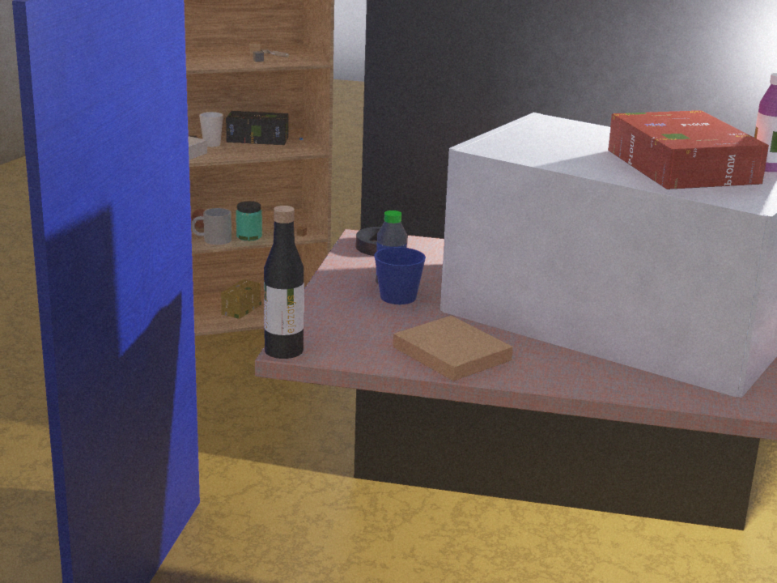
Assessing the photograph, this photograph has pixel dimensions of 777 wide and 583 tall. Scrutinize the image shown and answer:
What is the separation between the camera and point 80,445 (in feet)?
6.621

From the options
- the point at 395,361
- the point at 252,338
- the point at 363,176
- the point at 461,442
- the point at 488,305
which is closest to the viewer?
the point at 395,361

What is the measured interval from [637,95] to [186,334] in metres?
1.034

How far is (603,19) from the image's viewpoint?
7.605 feet

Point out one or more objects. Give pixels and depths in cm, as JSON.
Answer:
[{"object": "bottle", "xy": [283, 290], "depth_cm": 178.7}]

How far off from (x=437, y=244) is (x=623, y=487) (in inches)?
30.84

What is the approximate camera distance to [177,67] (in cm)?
227.8

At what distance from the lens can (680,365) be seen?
5.905 feet

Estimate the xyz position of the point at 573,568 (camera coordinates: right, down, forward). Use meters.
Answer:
(0.389, 0.583, 2.524)

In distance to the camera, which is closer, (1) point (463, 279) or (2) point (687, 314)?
(2) point (687, 314)

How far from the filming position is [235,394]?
3.186 metres

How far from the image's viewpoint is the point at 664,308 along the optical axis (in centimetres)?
178.4

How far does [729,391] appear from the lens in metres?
1.768

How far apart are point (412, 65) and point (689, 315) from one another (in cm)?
91.1

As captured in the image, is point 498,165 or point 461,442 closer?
point 498,165

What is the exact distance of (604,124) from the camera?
2.394m

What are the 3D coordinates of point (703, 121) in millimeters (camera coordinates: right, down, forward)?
(494, -266, 1879)

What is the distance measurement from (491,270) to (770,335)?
17.38 inches
